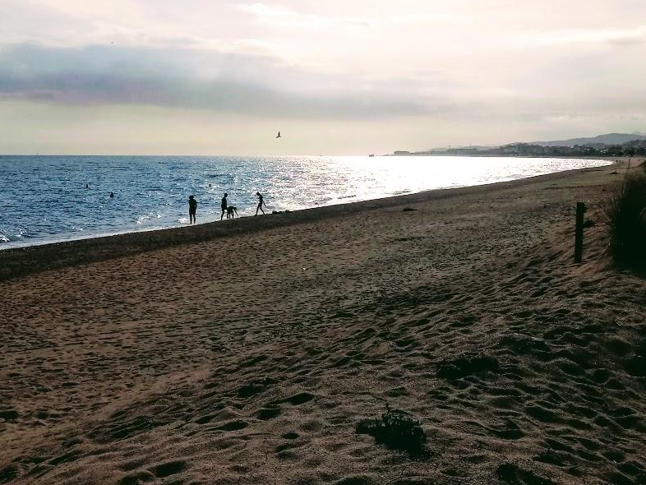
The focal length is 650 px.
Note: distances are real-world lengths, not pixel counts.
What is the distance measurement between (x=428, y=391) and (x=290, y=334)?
4604 millimetres

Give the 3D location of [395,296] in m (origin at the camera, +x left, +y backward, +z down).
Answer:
(-1.42, -13.35, 1.02)

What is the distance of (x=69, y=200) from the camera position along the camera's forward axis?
5827 cm

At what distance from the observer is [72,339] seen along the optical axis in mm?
13054

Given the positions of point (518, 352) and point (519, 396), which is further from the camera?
point (518, 352)

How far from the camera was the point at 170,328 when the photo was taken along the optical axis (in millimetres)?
13280

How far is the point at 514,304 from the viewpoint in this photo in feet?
35.9

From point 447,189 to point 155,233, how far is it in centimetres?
3219

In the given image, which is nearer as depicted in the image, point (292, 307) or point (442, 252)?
point (292, 307)

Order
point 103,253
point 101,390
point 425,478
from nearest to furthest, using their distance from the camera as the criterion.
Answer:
point 425,478, point 101,390, point 103,253

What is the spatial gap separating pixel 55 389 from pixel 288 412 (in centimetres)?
505

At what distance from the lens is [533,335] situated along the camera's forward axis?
29.2ft

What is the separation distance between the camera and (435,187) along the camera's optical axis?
70.5 m

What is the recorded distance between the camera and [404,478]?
4.96 metres

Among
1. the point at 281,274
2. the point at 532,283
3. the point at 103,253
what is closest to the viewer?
the point at 532,283

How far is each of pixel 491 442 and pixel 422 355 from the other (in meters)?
3.05

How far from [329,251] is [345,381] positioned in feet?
46.2

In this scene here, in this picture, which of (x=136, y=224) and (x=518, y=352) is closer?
(x=518, y=352)

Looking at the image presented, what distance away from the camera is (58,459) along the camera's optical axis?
271 inches

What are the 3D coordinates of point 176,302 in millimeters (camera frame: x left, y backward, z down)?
(3545, -15813, 1388)

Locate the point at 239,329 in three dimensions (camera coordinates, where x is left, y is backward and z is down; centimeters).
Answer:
(160, -1258, 159)

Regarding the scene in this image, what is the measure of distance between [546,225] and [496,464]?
1700 centimetres

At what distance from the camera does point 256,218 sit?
37534mm
